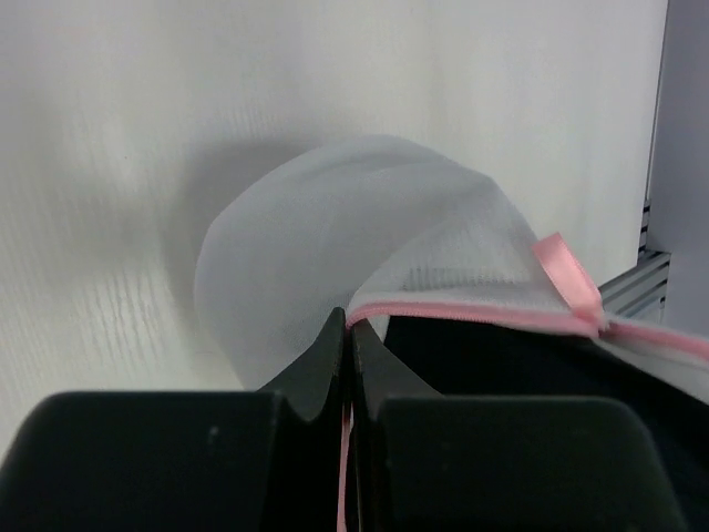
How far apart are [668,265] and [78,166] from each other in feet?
2.474

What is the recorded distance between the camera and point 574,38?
40.5cm

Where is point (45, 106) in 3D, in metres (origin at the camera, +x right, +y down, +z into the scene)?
(-0.138, -0.072, 0.192)

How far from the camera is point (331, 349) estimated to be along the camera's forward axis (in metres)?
0.105

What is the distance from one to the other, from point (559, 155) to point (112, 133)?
39.3 cm

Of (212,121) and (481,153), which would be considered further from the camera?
(481,153)

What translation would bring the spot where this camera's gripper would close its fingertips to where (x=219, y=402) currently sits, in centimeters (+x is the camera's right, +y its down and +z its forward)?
(-0.7, -0.8, -11.6)

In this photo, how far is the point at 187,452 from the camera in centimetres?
3.1

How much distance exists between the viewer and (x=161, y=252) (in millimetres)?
234

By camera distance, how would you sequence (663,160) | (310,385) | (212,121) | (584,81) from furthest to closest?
(663,160), (584,81), (212,121), (310,385)

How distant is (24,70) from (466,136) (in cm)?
28.5

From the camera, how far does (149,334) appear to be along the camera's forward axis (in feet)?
0.785

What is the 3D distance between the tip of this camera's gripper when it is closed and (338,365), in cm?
5.3

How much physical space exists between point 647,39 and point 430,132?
35.1 cm

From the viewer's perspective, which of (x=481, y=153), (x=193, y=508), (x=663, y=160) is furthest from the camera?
(x=663, y=160)

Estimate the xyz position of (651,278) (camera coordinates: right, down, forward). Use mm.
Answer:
(431, 15, 626)

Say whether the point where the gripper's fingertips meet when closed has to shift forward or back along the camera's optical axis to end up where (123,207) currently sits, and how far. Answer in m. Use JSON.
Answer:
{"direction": "forward", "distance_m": 0.069}

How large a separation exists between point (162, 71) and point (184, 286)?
0.113m

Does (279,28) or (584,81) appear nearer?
(279,28)

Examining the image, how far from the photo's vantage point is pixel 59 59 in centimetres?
19.1

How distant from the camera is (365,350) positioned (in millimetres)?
104

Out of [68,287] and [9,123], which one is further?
[68,287]

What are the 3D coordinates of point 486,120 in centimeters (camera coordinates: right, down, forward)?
(10.9, -12.3, 35.9)

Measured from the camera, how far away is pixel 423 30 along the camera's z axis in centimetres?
30.3

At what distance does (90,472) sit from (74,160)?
216 millimetres

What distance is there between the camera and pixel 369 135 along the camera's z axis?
29.1cm

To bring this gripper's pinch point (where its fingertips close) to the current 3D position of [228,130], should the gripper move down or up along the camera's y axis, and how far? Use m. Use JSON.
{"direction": "up", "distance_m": 0.095}
